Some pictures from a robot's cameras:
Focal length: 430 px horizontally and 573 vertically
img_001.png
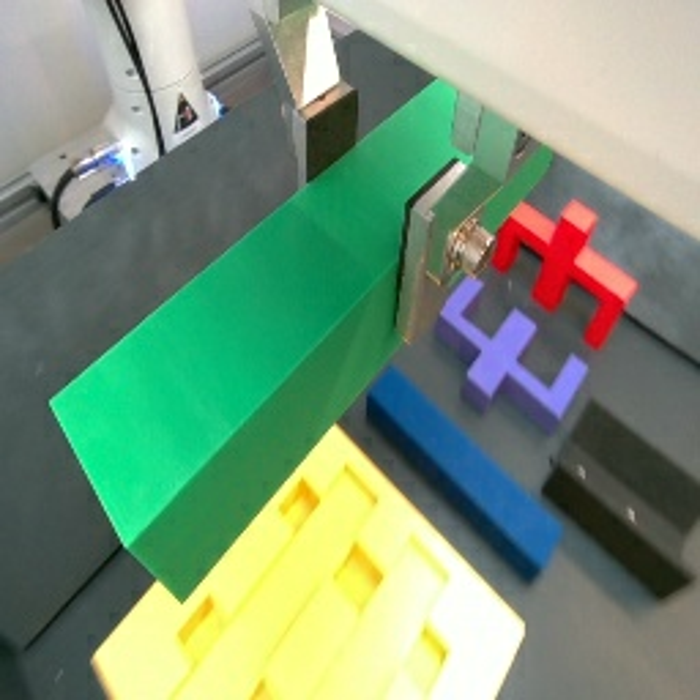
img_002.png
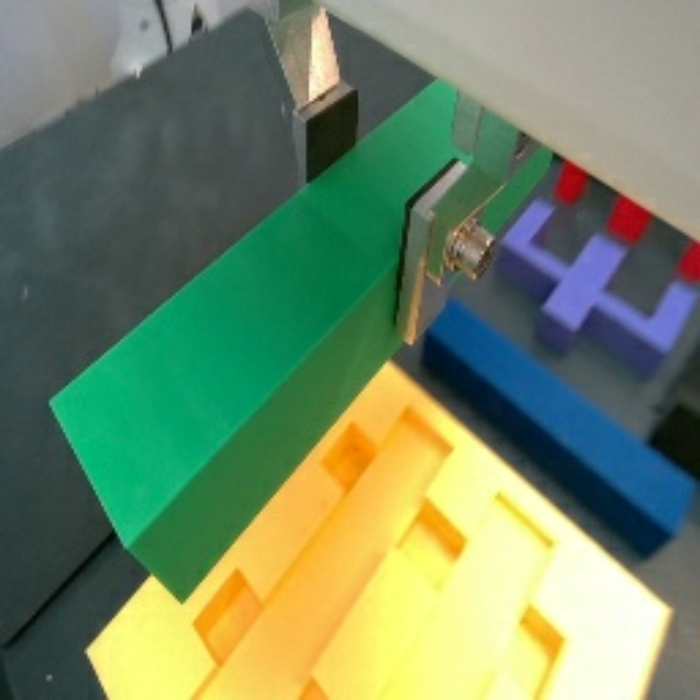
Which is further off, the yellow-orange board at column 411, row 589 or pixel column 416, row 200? The yellow-orange board at column 411, row 589 is further away.
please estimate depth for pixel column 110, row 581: 30.7cm, roughly.
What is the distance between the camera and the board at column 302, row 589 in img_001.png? The board at column 302, row 589 in img_001.png sits about 34.5cm away.
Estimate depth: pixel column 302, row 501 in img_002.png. I'd estimate 27.3cm.
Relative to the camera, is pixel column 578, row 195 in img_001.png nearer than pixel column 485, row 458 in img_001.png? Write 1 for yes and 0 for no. 0
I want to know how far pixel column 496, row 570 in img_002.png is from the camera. Around 25.7cm.
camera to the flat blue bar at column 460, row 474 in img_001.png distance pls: Close to 39.9cm.
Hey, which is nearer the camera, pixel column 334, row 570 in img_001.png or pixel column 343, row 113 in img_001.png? Pixel column 343, row 113 in img_001.png is closer.
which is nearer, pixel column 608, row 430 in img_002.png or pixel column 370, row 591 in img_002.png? Pixel column 370, row 591 in img_002.png is closest.
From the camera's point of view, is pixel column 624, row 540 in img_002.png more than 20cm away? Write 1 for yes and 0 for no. 1
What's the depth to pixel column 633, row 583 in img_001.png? I'd estimate 38.8cm.
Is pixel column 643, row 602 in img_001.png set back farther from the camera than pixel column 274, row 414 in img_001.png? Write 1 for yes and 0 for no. 1
